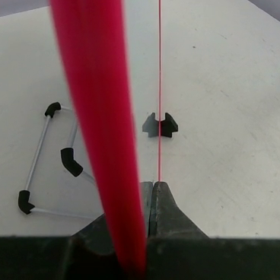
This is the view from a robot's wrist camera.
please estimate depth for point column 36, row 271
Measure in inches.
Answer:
1.3 in
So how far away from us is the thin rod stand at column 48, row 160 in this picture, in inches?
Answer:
14.3 in
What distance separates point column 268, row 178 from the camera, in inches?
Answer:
17.3 in
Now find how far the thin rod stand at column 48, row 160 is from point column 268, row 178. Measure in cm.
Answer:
31.4 cm
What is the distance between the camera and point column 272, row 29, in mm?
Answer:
787 mm
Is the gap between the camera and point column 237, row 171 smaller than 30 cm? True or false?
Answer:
false
